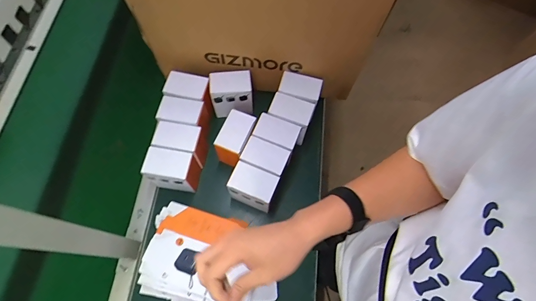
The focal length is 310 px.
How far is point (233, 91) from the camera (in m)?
0.752
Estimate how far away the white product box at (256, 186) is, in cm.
69.8
